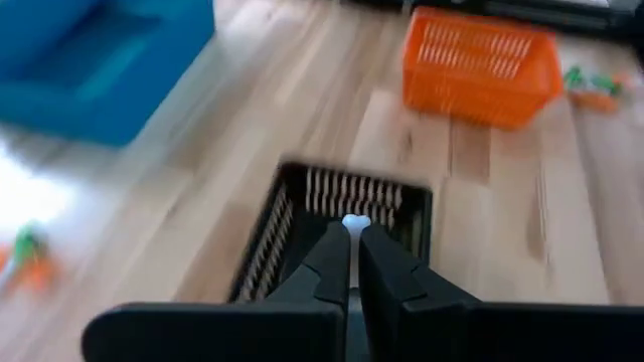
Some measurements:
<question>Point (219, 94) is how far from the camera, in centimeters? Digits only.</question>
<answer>36.8</answer>
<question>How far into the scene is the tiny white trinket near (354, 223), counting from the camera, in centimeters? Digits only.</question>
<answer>10.3</answer>
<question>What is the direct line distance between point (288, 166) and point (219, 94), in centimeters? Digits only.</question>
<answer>18.0</answer>
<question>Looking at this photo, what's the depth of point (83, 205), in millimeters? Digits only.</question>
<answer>280</answer>
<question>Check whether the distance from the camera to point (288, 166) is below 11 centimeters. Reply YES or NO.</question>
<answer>NO</answer>
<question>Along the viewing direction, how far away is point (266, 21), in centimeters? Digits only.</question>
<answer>46.2</answer>
